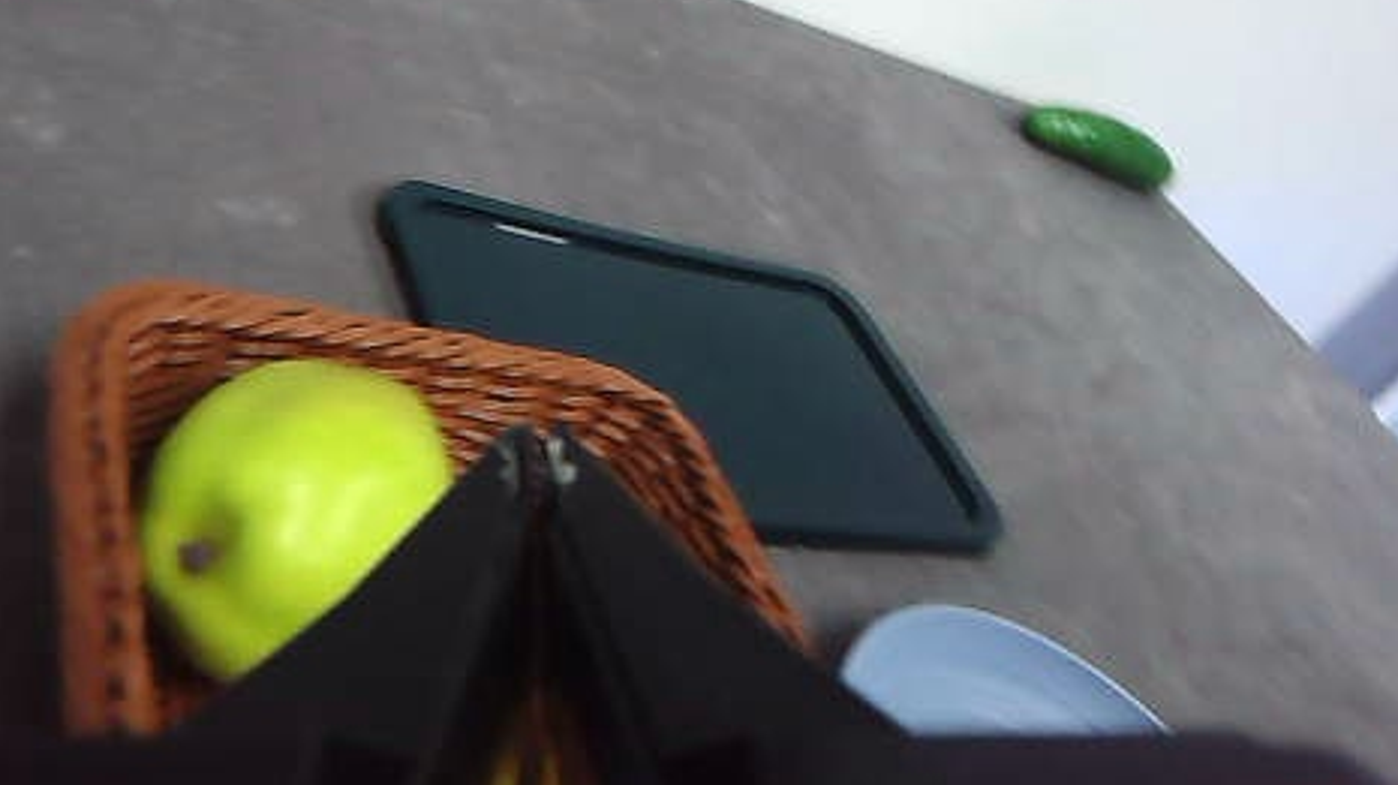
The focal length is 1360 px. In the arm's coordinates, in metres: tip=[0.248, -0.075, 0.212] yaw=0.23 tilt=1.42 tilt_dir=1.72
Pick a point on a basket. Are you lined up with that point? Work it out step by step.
Basket: pixel (121, 377)
Going straight down, the gripper lands: below the picture
Gap right in the picture: about -0.034 m
Gap up in the picture: about 0.147 m
Picture right, in the arm's axes = (cos(yaw), sin(yaw)) = (cos(0.23), sin(0.23)) = (0.974, 0.228)
Picture up, in the arm's axes = (-sin(yaw), cos(yaw)) = (-0.228, 0.974)
Move = gap right * picture right + gap up * picture up = -0.034 * (0.974, 0.228) + 0.147 * (-0.228, 0.974) = (-0.067, 0.135) m
Target = tip + move = (0.248, -0.075) + (-0.067, 0.135) = (0.181, 0.060) m
Distance to move = sqrt((-0.067)^2 + 0.135^2) = 0.151 m
Lined up (within 0.02 m)? 0.151 >= 0.02, so no
